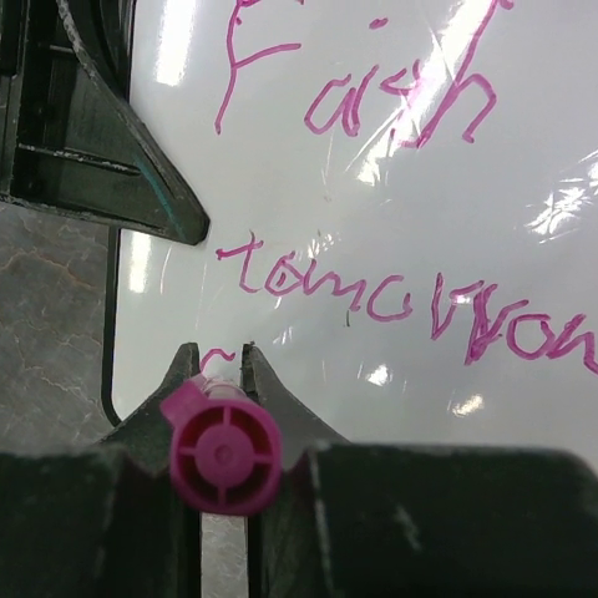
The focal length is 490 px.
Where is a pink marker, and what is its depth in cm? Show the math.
Pixel: (224, 455)
Endpoints: (169, 452), (279, 437)
Apparent size = sqrt((279 - 169)^2 + (452 - 437)^2) = 111 px
True size: about 1.4 cm
Distance from the camera = focal length * true size / apparent size = 490 * 1.4 / 111 = 6.2 cm
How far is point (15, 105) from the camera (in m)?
0.192
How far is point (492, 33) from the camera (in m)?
0.154
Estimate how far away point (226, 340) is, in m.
0.213
